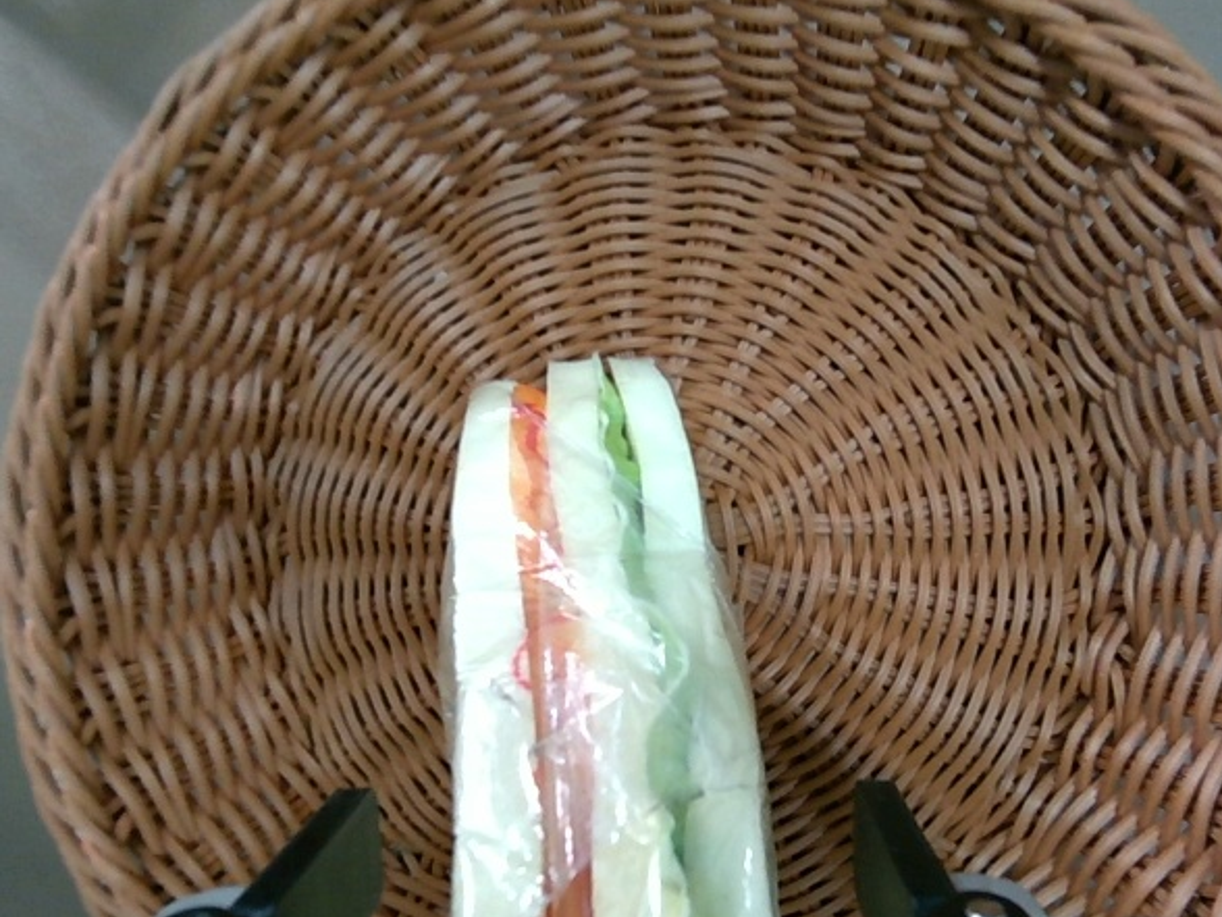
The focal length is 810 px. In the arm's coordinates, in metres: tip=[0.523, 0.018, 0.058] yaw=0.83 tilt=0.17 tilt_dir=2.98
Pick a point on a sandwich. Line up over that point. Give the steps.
Sandwich: pixel (605, 718)
Where the gripper would land: (611, 759)
Gap right in the picture ≈ 0.005 m
Gap up in the picture ≈ 0.018 m
Picture right, in the arm's axes = (cos(yaw), sin(yaw)) = (cos(0.83), sin(0.83)) = (0.675, 0.738)
Picture up, in the arm's axes = (-sin(yaw), cos(yaw)) = (-0.738, 0.675)
Move = gap right × picture right + gap up × picture up = 0.005 × (0.675, 0.738) + 0.018 × (-0.738, 0.675) = (-0.010, 0.016) m
Goal = tip + move = (0.523, 0.018) + (-0.010, 0.016) = (0.513, 0.034) m
Length of the move = √((-0.010)² + 0.016²) = 0.019 m
Lined up to begin with (within 0.02 m)? 0.019 < 0.02, so yes
